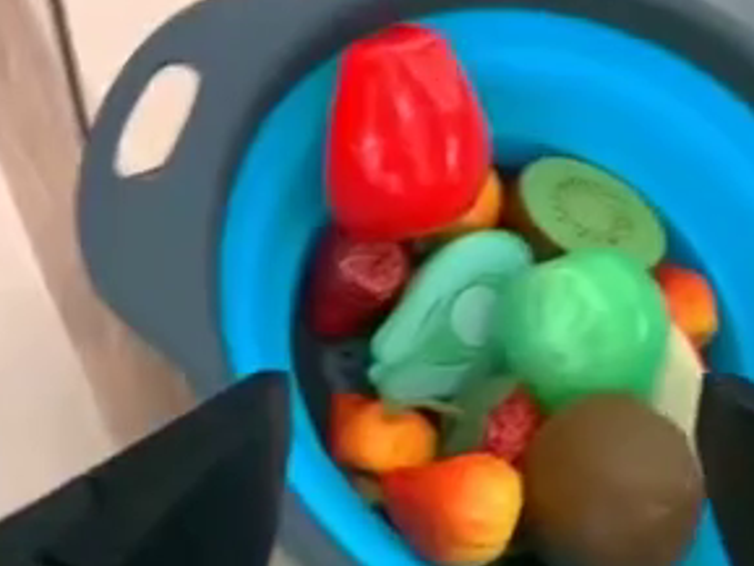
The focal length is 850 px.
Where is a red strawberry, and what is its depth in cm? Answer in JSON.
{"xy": [408, 131], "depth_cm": 22.6}
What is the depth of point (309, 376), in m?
0.249
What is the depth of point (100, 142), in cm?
19.1
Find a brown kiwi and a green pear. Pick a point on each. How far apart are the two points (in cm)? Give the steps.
Brown kiwi: at (617, 486), depth ≈ 20.7 cm
Green pear: at (525, 319), depth ≈ 23.4 cm
Offset in the image plane ≈ 4.3 cm
Depth offset = 23.4 - 20.7 = 2.7 cm
Total distance = √(offset in the image plane² + depth offset²) = √(4.3² + 2.7²) = 5.1 cm
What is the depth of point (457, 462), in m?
0.212
